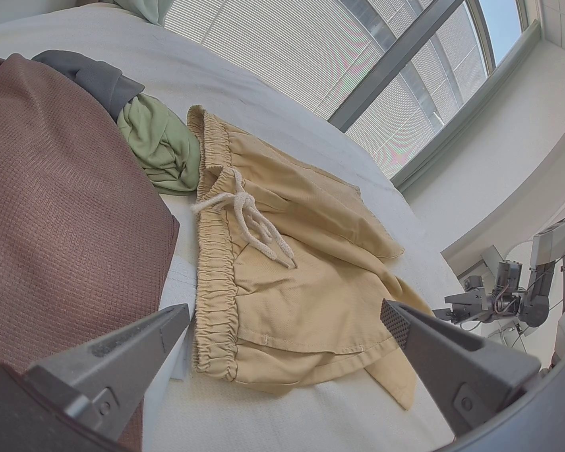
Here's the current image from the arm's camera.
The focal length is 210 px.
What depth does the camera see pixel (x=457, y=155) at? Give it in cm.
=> around 152.8 cm
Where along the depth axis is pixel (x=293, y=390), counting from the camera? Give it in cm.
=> around 15.0 cm
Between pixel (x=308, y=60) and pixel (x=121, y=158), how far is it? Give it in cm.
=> around 131.1 cm
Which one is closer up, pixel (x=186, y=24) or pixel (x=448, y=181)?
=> pixel (x=186, y=24)
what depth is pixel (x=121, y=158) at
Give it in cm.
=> around 14.4 cm
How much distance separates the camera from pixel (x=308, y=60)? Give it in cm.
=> around 100.5 cm
